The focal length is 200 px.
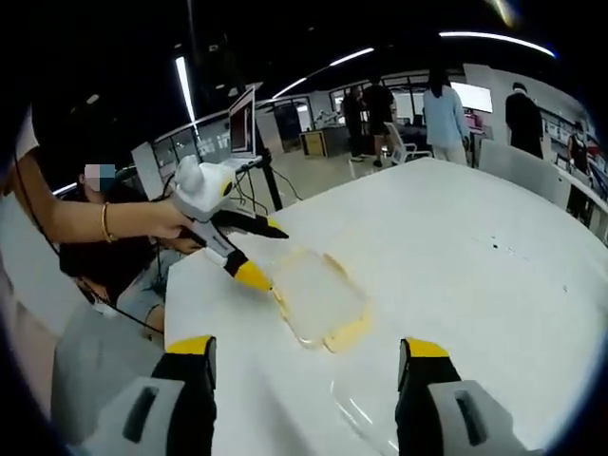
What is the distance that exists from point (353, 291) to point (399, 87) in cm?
555.6

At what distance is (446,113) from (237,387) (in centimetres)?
225.8

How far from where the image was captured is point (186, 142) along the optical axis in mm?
4201

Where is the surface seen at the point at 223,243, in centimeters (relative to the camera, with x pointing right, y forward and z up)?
(-10.7, 24.6, 0.0)

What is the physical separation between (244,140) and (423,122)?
4.546 meters

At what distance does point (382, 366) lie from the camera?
0.578 ft

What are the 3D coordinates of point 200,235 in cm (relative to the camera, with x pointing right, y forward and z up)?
(-13.6, 23.3, 1.1)

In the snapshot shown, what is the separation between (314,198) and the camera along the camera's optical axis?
0.593 m

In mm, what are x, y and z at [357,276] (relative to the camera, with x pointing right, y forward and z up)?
(79, 297, -51)

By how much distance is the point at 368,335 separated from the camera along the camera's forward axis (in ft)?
0.698

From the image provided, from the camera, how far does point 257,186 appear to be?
10.433 ft

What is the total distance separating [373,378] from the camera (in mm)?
167

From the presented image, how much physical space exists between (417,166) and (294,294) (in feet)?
2.535

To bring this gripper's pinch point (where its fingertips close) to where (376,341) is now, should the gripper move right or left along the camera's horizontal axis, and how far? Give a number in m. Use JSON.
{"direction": "right", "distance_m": 0.071}

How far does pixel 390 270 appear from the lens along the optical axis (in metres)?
0.292

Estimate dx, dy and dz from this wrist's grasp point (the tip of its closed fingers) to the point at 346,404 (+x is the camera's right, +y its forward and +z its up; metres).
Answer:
(0.029, 0.022, -0.106)

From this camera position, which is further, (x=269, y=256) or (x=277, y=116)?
(x=277, y=116)

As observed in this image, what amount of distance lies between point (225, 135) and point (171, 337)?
5.610m

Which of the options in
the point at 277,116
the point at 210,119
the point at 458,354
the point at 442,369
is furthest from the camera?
the point at 277,116

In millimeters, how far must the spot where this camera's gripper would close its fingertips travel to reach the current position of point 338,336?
112

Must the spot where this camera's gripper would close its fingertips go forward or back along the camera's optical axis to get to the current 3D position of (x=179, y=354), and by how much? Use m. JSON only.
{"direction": "back", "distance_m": 0.054}

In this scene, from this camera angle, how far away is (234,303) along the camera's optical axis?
30.0cm

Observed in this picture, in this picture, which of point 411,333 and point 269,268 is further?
point 269,268

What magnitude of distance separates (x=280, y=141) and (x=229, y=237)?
561.0 cm

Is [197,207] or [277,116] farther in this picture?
[277,116]

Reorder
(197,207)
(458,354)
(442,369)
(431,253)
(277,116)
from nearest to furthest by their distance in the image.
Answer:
(442,369) < (458,354) < (197,207) < (431,253) < (277,116)

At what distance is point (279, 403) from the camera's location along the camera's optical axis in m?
0.162
